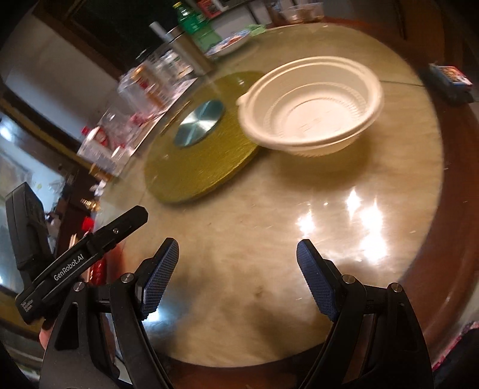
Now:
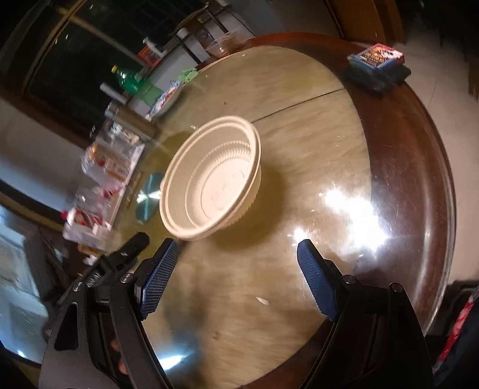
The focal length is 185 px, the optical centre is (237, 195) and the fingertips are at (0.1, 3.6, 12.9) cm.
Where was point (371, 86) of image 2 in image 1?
[446, 94]
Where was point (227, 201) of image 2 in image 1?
[314, 134]
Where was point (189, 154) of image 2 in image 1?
[285, 76]
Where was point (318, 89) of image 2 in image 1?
[400, 76]
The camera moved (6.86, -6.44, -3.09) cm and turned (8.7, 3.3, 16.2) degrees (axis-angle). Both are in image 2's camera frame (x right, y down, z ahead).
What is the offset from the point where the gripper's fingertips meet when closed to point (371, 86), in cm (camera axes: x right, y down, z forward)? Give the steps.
Match in image 1: (446, 94)
Lens distortion: too large to triangulate
Depth ≈ 16.7 cm
Right of the camera ≈ 18.2 cm
Down from the camera ≈ -14.7 cm
From the fingertips = (right, down, depth) - fingertips = (18.2, -14.7, 16.7) - (0.1, 3.6, 12.9) = (18.1, -18.3, 3.8) cm
Would closing now pinch that exact spot? no
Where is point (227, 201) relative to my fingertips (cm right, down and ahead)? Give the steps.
Match in image 1: (314, 134)
Lens distortion: too large to triangulate
Depth ≈ 21.5 cm
Right of the camera = (x - centre x) × depth / focal length = (227 - 237) × 21.5 / 185 = -1.2 cm
Down from the camera = (y - centre y) × depth / focal length = (201 - 195) × 21.5 / 185 = 0.7 cm
From the fingertips = (right, down, depth) - fingertips = (-1.2, 0.7, 21.5) - (0.1, 3.6, 12.9) = (-1.3, -2.9, 8.6) cm
Would closing now pinch that exact spot? no
